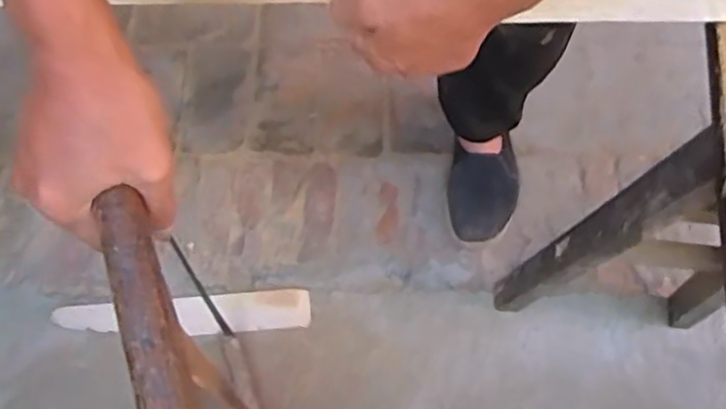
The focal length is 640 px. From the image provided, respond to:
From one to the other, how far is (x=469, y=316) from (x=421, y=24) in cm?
62.3

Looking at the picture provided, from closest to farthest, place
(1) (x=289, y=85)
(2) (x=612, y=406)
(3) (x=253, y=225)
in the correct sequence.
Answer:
(2) (x=612, y=406) < (3) (x=253, y=225) < (1) (x=289, y=85)

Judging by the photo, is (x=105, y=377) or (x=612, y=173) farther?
(x=612, y=173)

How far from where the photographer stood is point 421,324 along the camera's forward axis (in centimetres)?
95.4

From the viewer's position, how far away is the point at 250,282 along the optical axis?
0.981 m

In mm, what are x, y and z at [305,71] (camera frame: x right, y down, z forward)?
(-104, -241, 1170)

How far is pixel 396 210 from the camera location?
40.37 inches

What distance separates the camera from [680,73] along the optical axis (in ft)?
3.738

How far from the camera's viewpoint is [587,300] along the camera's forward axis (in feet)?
3.193

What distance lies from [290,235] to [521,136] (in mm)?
419

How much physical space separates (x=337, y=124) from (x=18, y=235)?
554 mm

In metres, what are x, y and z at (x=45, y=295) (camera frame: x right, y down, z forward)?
(-0.486, 0.139, 0.979)

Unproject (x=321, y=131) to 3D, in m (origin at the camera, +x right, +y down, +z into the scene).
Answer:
(-0.072, -0.126, 1.106)

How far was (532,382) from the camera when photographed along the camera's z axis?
0.927 metres

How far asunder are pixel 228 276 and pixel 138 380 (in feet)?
2.214

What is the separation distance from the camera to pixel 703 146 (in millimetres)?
507

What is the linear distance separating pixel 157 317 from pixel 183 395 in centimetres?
4.2

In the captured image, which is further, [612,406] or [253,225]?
[253,225]

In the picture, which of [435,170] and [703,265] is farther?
[435,170]

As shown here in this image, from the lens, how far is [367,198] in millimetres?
1043

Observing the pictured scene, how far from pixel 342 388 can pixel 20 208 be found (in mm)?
615

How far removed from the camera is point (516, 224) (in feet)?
3.378

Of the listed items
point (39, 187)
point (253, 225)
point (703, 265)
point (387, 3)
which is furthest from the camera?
point (253, 225)
